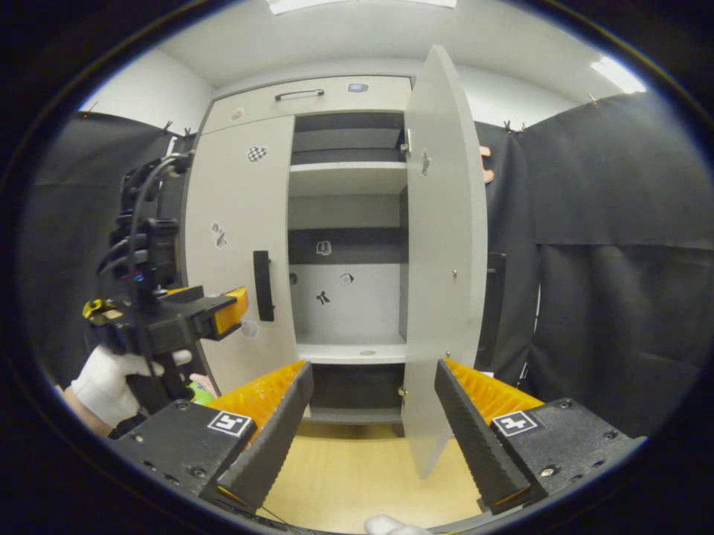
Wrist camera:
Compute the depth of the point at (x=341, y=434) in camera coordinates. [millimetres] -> 569 millimetres
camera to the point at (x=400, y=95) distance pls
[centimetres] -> 37.9 centimetres
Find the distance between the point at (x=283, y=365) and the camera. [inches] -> 17.7 inches
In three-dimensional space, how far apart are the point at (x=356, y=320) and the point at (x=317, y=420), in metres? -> 0.380 metres
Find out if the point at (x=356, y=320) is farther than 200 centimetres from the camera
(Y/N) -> N
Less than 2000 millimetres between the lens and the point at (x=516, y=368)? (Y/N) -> Y
